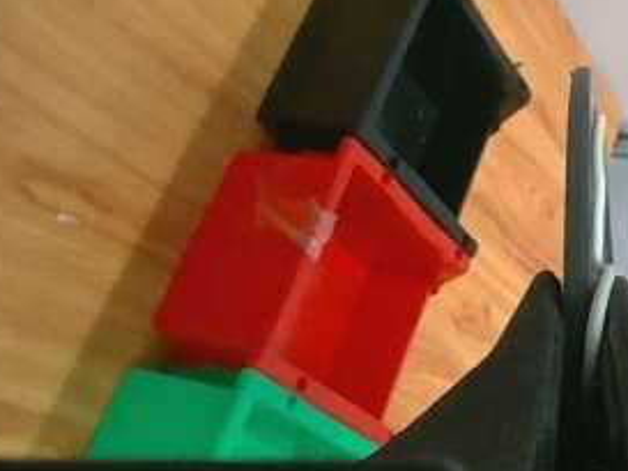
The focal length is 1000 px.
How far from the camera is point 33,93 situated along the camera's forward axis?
1.504 feet

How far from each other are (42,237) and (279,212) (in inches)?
3.99

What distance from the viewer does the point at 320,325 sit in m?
0.620

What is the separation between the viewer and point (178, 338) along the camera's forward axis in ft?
1.672

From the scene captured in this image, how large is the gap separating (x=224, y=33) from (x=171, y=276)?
126mm

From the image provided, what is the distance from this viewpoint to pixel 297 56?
0.562 meters

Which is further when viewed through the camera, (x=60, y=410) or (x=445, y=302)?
(x=445, y=302)

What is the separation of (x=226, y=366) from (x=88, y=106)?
0.436ft

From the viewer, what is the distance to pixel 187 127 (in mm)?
525

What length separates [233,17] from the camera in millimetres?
538

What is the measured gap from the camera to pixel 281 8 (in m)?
0.562

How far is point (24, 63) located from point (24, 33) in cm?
1.2

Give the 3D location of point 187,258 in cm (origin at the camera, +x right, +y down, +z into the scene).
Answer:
(-5.9, 1.1, 52.9)

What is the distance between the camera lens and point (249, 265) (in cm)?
49.9

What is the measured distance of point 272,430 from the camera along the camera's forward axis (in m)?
0.502

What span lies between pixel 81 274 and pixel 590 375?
40.3cm

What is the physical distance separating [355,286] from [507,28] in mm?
250

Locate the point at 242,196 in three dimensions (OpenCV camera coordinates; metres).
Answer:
(-0.033, -0.020, 0.528)

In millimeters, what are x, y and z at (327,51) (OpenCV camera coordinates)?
(9, -99, 548)
